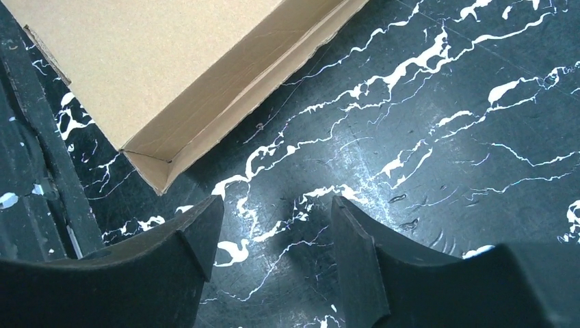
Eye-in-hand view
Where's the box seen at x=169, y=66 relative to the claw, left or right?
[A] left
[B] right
A
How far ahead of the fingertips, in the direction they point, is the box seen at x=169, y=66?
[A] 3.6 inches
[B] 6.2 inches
A
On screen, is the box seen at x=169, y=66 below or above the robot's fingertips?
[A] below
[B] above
B
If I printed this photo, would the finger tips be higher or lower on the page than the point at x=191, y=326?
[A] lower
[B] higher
B
